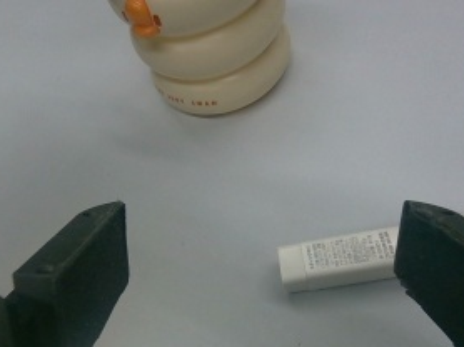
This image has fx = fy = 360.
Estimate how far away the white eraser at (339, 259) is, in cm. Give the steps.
Real span ≈ 2.3 cm
Opposite edges: (336, 237), (344, 285)
Apparent span = √((344 - 336)² + (285 - 237)²) = 49 px
Distance = focal length × real span / apparent span = 360 × 2.3 / 49 = 16.9 cm
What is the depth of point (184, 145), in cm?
25.1
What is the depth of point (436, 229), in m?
0.08
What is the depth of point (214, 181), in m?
0.23
